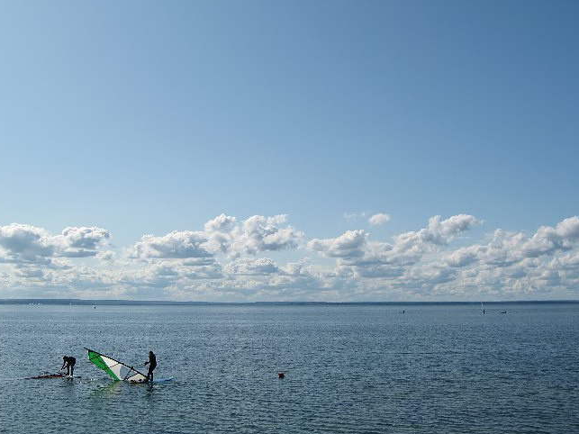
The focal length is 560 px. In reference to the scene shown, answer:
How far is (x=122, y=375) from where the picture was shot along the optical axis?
56.4m

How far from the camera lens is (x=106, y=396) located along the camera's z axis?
48.9 m

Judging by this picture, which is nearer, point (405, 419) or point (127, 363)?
point (405, 419)

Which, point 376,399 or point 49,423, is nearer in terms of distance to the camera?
point 49,423

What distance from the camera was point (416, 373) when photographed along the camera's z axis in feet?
199

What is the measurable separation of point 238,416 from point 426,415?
13509 millimetres

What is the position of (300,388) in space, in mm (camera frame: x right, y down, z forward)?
(1021, 15905, 51665)

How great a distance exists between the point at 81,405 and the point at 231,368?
77.7ft

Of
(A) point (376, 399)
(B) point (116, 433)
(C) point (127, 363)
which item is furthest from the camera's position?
(C) point (127, 363)

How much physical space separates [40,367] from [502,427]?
2105 inches

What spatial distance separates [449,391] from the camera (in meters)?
49.4

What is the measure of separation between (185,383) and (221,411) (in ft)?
48.3

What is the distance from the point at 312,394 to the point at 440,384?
1343 cm

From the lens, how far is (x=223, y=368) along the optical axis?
66.2 metres

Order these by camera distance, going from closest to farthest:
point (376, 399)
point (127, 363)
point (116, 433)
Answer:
point (116, 433)
point (376, 399)
point (127, 363)

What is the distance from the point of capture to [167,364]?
71758 mm

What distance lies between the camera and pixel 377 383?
5421 centimetres

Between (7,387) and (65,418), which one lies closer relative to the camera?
(65,418)

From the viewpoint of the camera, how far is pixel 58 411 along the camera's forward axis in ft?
139

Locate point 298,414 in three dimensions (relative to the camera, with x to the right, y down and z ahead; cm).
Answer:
(67, 1445, 4078)

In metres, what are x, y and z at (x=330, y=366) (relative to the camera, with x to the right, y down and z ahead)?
(5.06, 18.18, 67.78)

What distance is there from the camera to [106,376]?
194 feet

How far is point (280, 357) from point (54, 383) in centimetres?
3302
